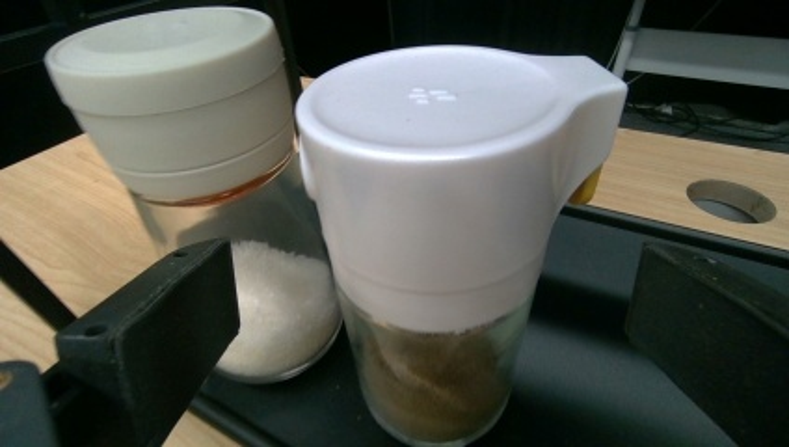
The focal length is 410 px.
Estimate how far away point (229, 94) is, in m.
0.10
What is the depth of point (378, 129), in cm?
7.7
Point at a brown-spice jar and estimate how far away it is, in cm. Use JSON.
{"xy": [438, 243], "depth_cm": 7.9}
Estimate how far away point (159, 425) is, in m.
0.06
